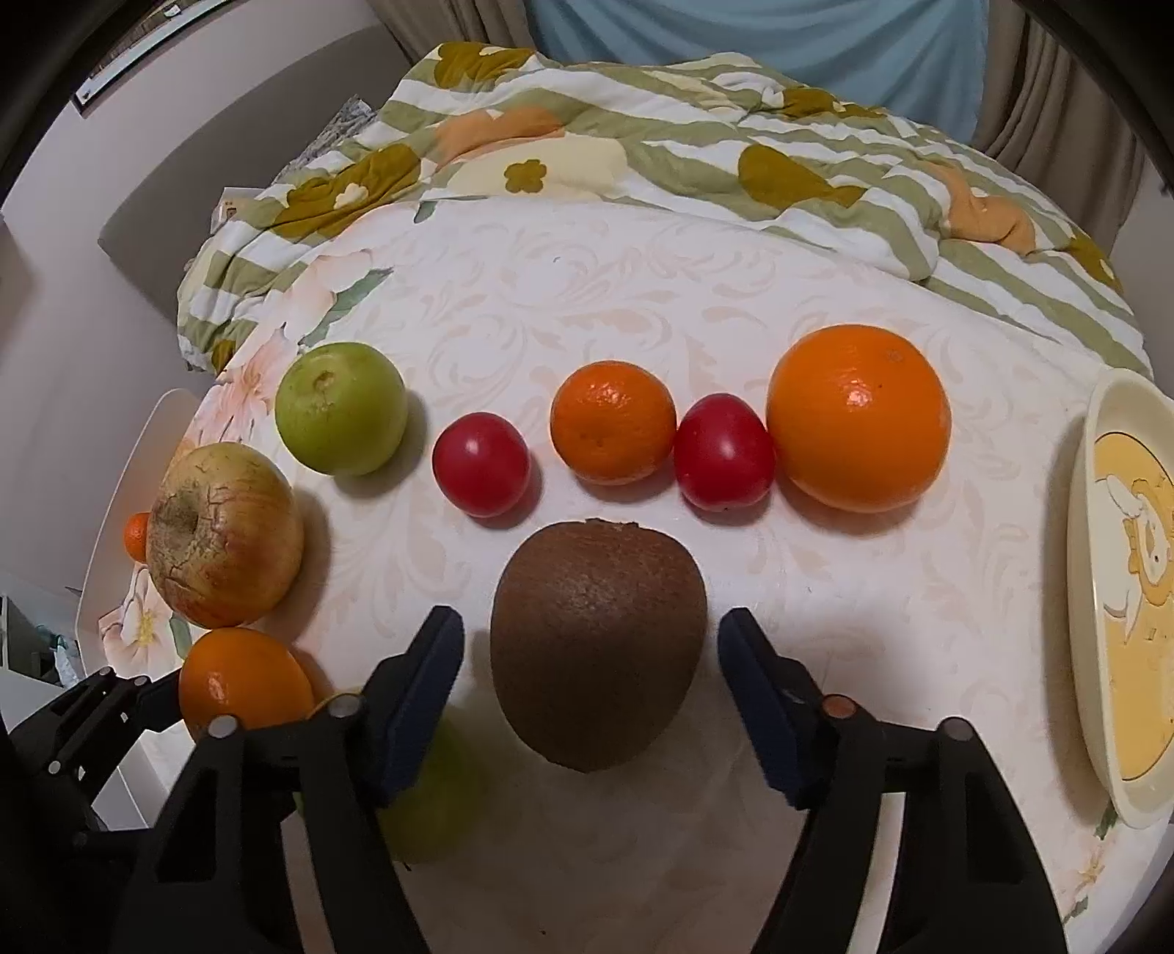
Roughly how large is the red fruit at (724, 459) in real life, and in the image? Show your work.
Real span ≈ 3.3 cm
Edges: (714, 394), (732, 508)
Span in the image = √((732 - 714)² + (508 - 394)²) = 115 px
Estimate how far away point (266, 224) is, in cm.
59.1
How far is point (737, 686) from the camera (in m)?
0.092
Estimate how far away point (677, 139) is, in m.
0.498
